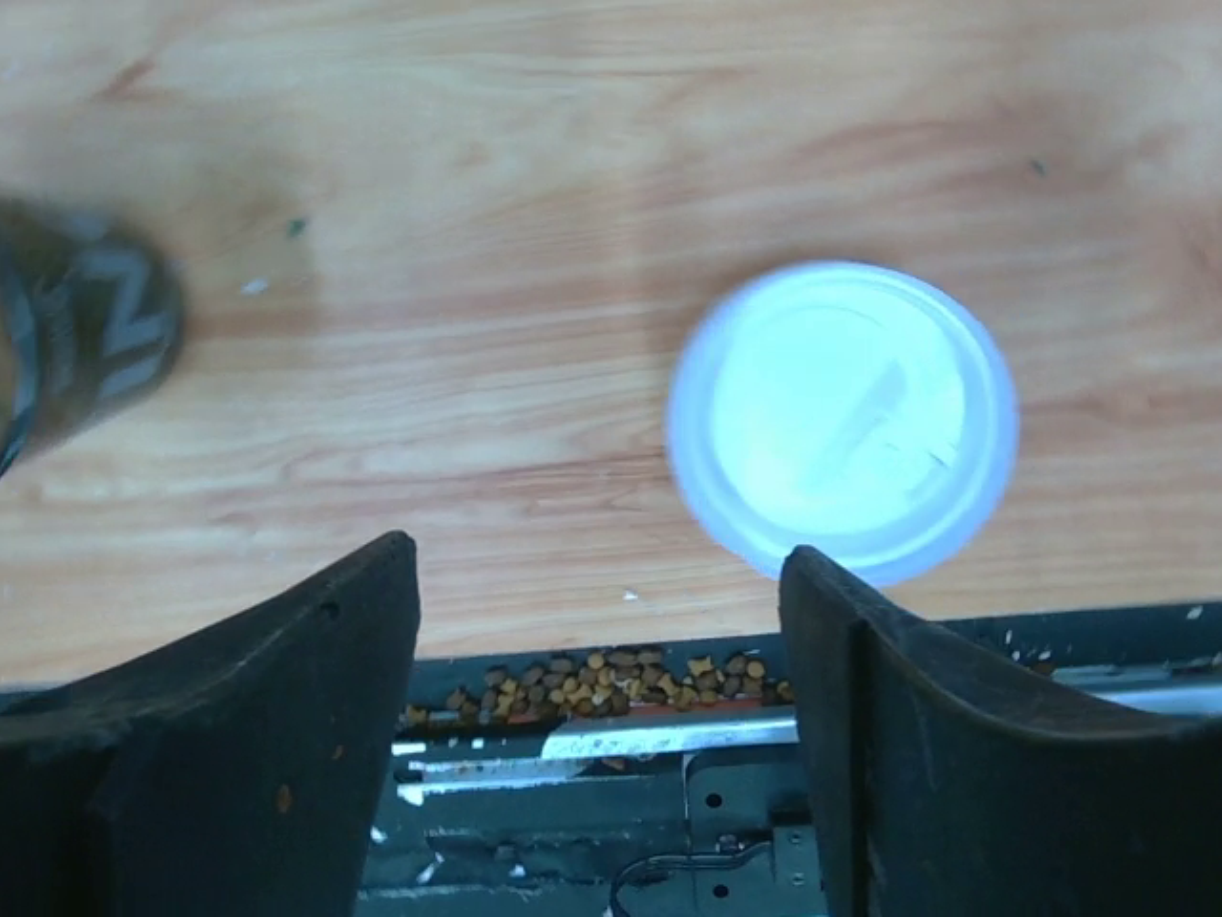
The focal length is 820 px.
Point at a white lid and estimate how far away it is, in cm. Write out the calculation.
Position in the image: (842, 421)
Edges: (669, 408), (1017, 435)
Size in pixels = sqrt((1017 - 669)^2 + (435 - 408)^2) = 349 px
Physical size ≈ 9.5 cm
Distance from the camera = focal length * physical size / size in pixels = 820 * 9.5 / 349 = 22.3 cm
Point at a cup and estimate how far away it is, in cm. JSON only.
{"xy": [4, 300], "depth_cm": 17.7}
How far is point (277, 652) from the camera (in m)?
0.09
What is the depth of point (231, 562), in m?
0.29
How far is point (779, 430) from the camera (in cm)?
23.7
